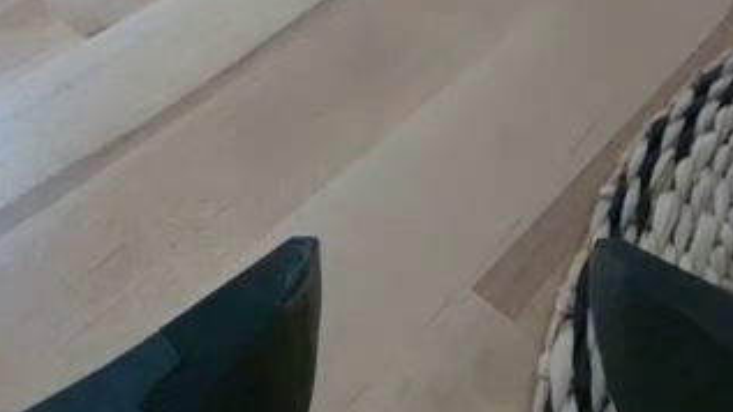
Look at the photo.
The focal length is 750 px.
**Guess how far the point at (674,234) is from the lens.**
roughly 17.1 cm

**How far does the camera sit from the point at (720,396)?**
roughly 7.3 cm

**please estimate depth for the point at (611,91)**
roughly 20.3 cm

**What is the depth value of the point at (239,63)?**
roughly 20.9 cm

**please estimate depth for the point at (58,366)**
roughly 15.7 cm

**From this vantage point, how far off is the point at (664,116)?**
roughly 19.5 cm

